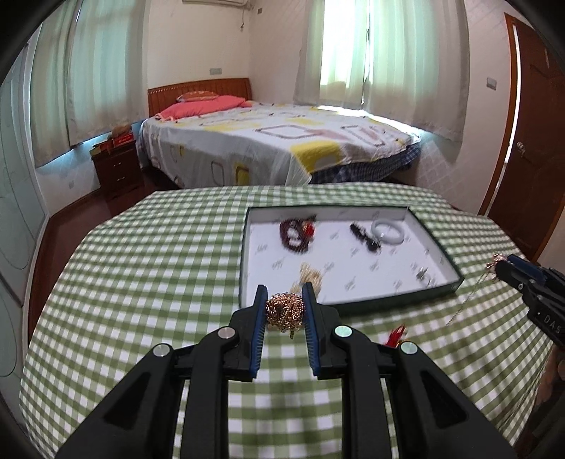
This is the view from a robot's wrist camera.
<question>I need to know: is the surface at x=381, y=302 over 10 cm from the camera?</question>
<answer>Yes</answer>
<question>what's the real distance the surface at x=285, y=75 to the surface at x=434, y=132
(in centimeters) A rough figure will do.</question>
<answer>roughly 168 cm</answer>
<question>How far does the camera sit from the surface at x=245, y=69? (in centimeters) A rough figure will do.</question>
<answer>Looks like 221 cm.</answer>
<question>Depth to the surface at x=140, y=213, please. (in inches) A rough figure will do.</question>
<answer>The surface at x=140, y=213 sits about 18 in away.</answer>
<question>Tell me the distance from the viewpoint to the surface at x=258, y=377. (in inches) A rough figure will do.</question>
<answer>That's 7 in.</answer>
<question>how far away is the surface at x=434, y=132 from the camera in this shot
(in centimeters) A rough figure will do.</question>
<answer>Estimated at 122 cm.</answer>
